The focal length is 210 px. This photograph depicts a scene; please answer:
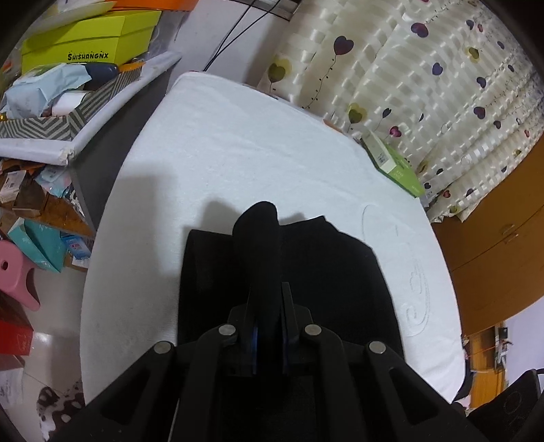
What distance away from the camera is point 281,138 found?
30.2cm

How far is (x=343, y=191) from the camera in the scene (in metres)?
0.310

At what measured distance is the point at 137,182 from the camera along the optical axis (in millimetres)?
152

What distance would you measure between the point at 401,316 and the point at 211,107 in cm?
40.8

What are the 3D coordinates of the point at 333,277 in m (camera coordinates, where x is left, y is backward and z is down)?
(-0.064, -0.204, 0.057)

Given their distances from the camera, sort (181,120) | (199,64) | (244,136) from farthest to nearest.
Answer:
(199,64), (244,136), (181,120)

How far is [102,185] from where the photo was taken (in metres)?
0.285

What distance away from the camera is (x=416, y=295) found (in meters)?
0.286

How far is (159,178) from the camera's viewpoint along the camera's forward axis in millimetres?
165

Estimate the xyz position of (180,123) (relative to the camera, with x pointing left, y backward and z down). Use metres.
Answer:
(0.108, -0.215, -0.118)

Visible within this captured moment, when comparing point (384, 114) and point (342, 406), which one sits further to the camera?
point (384, 114)

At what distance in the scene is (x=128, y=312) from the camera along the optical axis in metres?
0.102

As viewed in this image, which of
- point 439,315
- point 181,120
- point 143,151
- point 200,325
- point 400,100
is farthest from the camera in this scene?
point 400,100

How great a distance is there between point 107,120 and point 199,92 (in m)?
0.146

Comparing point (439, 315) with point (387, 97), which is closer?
point (439, 315)

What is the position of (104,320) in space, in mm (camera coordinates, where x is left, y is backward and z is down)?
(107, -90, 61)

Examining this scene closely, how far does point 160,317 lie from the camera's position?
11.3 cm

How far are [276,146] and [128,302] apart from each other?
10.15 inches

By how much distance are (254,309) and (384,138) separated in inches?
30.80

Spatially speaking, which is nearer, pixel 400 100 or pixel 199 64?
pixel 199 64

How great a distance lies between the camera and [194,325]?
0.116 meters

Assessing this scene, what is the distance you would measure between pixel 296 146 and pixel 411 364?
15.01 inches

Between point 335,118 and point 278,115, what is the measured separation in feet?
1.126
